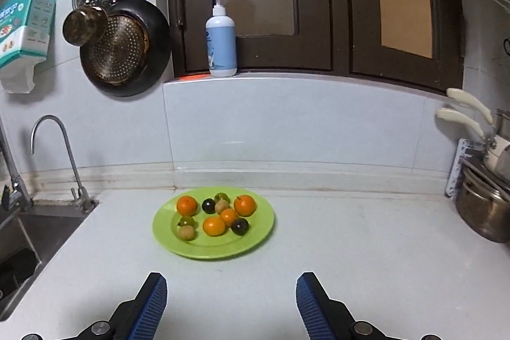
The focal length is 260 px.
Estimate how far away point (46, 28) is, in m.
0.39
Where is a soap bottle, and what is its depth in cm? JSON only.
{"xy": [222, 46], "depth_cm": 44.3}
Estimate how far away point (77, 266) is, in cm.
38.9
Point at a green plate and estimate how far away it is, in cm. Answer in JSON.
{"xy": [228, 245], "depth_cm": 41.1}
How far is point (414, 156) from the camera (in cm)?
49.9
